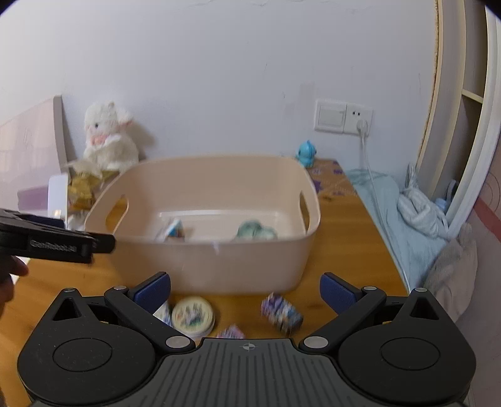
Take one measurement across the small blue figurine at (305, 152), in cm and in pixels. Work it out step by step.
Physical size ≈ 5.3 cm
Edges: (299, 146), (314, 161)
Apparent size = √((314 - 299)² + (161 - 146)²) = 21 px
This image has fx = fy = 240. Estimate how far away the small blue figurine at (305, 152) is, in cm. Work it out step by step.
Distance from the camera = focal length · physical size / apparent size = 240 · 5.3 / 21 = 60.6 cm
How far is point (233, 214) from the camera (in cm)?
44.2
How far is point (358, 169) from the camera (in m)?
0.676
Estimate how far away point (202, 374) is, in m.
0.045
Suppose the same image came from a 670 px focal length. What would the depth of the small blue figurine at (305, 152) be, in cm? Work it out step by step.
Distance from the camera = focal length · physical size / apparent size = 670 · 5.3 / 21 = 169.1 cm
